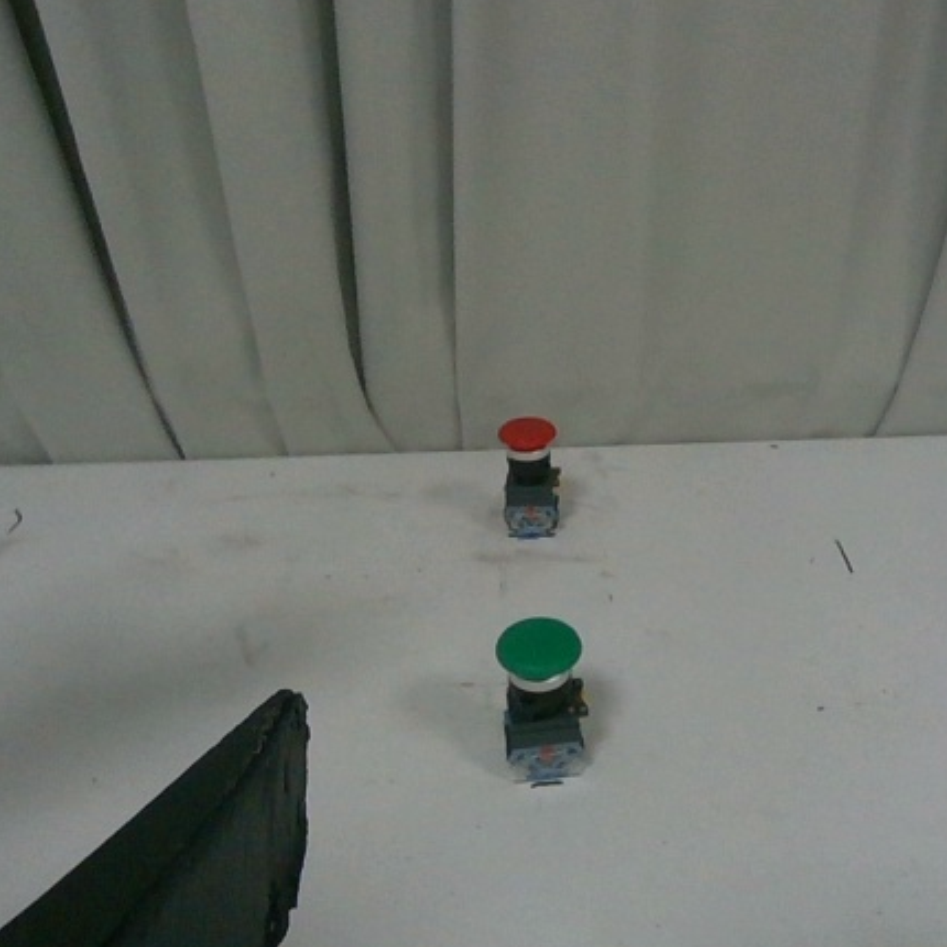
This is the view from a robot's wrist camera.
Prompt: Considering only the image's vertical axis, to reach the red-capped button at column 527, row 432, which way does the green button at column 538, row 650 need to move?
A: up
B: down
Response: A

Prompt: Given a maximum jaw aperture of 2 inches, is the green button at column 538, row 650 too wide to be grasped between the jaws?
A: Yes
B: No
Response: B

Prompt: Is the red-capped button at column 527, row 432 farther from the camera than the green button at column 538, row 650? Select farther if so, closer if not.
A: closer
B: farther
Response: B

